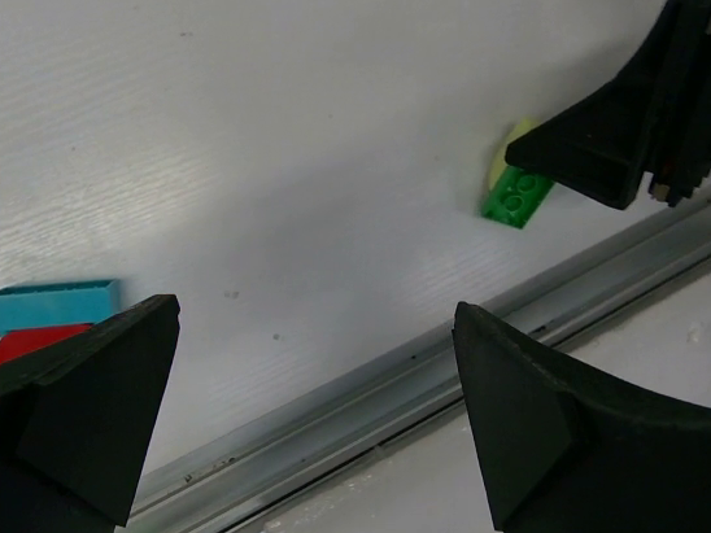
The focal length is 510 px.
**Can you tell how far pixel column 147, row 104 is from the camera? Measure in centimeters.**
29.3 centimeters, roughly.

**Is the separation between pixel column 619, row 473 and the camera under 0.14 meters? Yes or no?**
Yes

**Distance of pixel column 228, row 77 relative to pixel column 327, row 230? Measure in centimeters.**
~11.3 centimeters

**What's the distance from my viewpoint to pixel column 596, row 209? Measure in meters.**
About 0.388 meters.

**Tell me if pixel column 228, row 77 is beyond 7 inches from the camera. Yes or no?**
Yes

